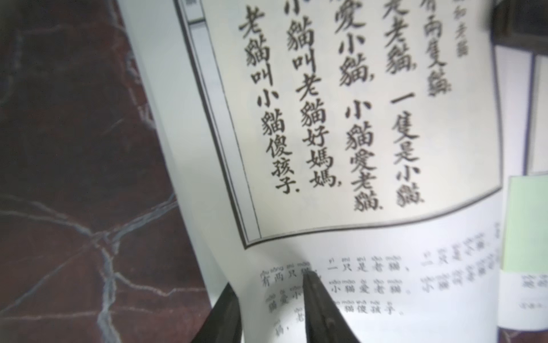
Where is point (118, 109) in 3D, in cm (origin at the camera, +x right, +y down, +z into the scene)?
(-6.7, -2.5, 8.4)

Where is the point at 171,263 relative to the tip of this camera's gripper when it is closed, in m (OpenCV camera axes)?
(-0.053, -0.005, 0.005)

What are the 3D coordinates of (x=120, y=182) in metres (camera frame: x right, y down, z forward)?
(-0.072, 0.005, 0.090)

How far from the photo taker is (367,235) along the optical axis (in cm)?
9.1

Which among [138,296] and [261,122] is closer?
[261,122]

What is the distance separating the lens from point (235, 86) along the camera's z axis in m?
0.08

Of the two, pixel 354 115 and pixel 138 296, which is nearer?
pixel 354 115

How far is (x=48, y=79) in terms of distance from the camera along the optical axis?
80 mm

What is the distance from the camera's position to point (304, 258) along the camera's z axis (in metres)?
0.10

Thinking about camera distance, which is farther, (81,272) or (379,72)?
(81,272)

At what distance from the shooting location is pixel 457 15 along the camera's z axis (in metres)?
0.07

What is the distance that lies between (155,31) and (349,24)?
75 mm

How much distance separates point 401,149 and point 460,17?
4.7cm

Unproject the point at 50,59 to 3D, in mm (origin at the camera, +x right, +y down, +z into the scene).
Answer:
(-91, -43, 78)

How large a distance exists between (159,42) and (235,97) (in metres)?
0.04

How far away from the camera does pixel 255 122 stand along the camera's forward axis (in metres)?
0.08

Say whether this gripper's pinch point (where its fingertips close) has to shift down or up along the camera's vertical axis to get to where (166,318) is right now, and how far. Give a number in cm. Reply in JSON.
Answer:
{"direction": "down", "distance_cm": 2.7}

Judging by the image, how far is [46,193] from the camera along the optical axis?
0.291 ft

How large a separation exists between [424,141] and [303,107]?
0.162ft

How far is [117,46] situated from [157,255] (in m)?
0.09

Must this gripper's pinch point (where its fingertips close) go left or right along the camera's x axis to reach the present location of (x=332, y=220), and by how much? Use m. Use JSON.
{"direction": "right", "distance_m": 0.028}

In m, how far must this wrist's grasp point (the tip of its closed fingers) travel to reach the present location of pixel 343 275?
0.04

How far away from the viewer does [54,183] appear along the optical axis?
0.289ft

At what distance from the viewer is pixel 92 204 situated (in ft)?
0.30

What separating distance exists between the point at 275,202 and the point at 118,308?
10.2cm
